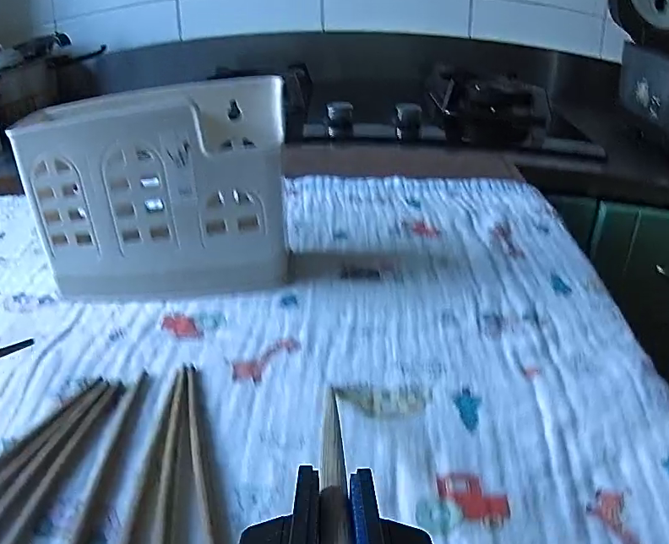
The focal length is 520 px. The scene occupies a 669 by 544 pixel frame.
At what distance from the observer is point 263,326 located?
342 mm

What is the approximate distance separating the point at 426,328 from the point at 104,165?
0.241 m

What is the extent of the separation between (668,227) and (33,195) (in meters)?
0.818

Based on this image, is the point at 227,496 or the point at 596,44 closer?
the point at 227,496

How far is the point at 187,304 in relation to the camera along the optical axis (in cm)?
36.6

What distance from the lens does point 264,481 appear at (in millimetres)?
232

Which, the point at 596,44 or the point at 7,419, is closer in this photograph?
the point at 7,419

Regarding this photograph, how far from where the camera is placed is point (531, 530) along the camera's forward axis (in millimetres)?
204

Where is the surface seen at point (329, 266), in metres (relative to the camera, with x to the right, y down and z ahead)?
(-0.004, -0.004, 0.407)

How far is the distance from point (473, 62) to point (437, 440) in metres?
1.052

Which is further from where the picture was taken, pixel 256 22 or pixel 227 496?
pixel 256 22

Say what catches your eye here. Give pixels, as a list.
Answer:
- pale chopstick (331, 447)

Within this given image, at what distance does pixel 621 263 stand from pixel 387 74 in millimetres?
666

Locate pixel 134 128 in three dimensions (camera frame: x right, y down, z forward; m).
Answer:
(-0.125, -0.095, 0.308)

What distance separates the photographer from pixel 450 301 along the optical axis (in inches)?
14.54

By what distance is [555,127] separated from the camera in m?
0.864

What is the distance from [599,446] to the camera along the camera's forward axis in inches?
9.65

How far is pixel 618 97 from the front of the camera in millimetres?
900
